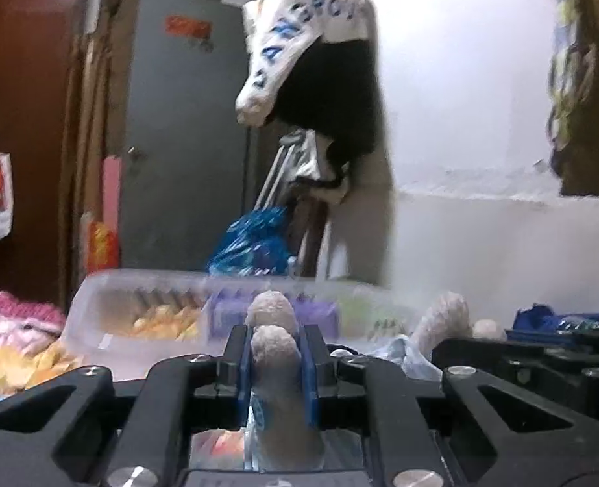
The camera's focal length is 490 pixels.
Point (553,199) is how far from the camera? I need it in cm. A rough figure will do. Spell it out. Ninety-one centimetres
Of point (84,217) and point (427,41), which one is farther from the camera? Point (84,217)
If I'm looking through this camera, how far away is point (163,73)? I need it in cm. A rough figure will do. Spell it out. Two hundred sixty-two centimetres
Need depth of point (556,291) from the camera. I need it in cm. A rough figure will do. Spell it out. Ninety centimetres
Can you tell me which is farther away, point (396,106) or point (235,94)? Point (235,94)
Find the distance between point (427,41) and point (556,291). I need it in cm. A rough figure will do. Spell it out. Eighty-one centimetres
What is the distance between point (163,73) and point (396,106), measured point to point? I need it in cm. A rough figure will do. Spell it out. One hundred sixty-nine centimetres
